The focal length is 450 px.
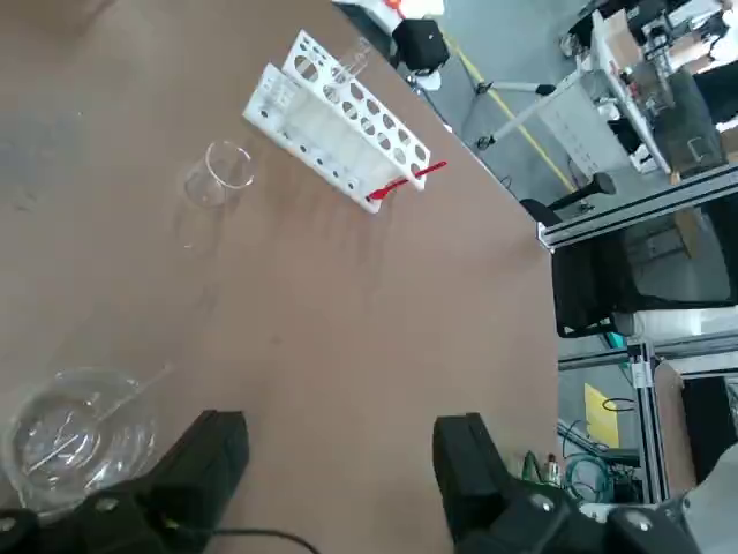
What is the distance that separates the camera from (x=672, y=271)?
1.783 metres

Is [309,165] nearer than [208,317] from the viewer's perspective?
No

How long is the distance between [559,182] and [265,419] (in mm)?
3376

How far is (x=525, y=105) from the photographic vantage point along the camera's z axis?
327.0cm

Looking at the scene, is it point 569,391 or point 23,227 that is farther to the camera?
point 569,391

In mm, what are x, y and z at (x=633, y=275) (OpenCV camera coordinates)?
(1097, -27, 1862)

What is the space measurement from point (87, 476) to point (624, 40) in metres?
2.698

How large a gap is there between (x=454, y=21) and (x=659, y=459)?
2696 millimetres

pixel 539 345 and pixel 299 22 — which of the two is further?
pixel 539 345

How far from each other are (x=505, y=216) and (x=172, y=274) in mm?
694

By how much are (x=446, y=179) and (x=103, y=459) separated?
65.4cm

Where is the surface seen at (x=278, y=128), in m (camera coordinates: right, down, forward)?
(-0.116, -0.189, 0.549)

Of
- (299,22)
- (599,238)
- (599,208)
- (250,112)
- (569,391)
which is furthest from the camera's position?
(599,208)

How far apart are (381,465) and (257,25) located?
57.7cm

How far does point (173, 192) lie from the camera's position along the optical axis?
440 millimetres

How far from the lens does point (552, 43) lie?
165.27 inches

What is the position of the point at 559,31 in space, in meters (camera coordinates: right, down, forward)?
(1.892, -2.526, 4.468)

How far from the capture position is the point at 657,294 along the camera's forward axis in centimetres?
179.1

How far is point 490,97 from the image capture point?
2.890 metres

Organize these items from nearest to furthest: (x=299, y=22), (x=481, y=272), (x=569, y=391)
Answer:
(x=299, y=22) < (x=481, y=272) < (x=569, y=391)

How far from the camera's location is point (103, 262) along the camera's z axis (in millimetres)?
380

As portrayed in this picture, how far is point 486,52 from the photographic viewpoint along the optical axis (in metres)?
3.044

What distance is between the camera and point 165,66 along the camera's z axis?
470 millimetres
